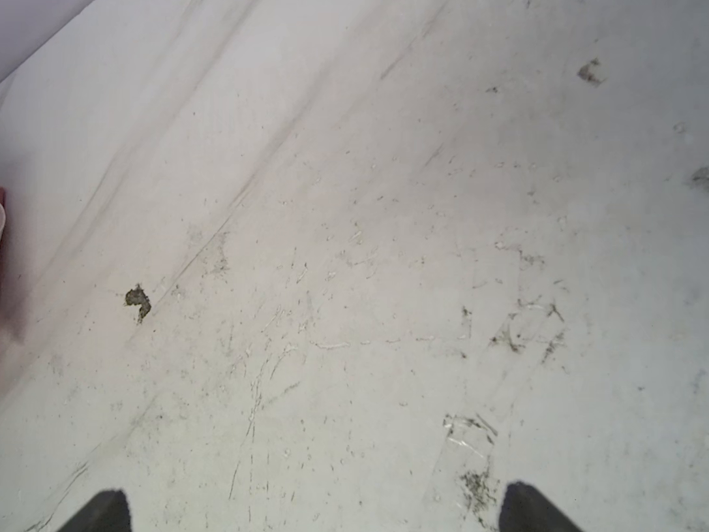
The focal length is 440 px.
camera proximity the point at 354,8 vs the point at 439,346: the point at 439,346
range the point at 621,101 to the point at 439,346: 11.8 cm
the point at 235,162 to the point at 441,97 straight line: 13.5 cm
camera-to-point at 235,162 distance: 27.9 cm
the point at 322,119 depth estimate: 24.9 cm
